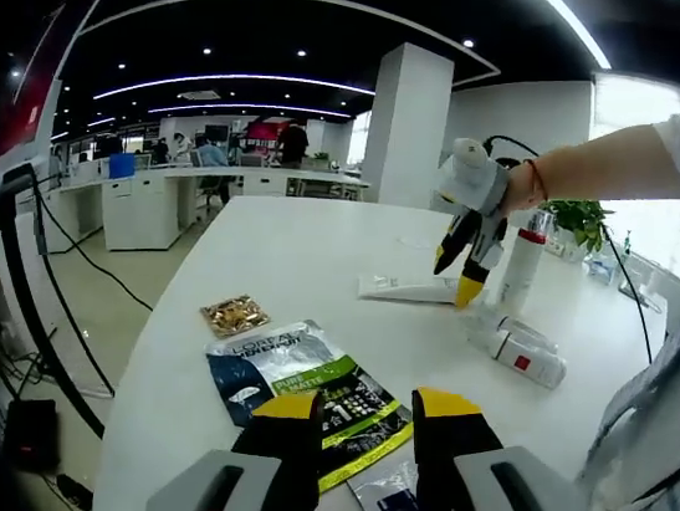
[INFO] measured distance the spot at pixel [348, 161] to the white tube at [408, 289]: 546.5 cm
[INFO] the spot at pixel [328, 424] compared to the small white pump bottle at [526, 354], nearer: the spot at pixel [328, 424]
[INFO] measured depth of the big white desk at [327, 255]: 46.5 cm
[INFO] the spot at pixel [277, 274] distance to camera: 36.9 cm
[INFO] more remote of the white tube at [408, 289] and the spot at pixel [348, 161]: the spot at pixel [348, 161]
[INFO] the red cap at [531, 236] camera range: 29.2 cm
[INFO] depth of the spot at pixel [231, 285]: 32.1 cm
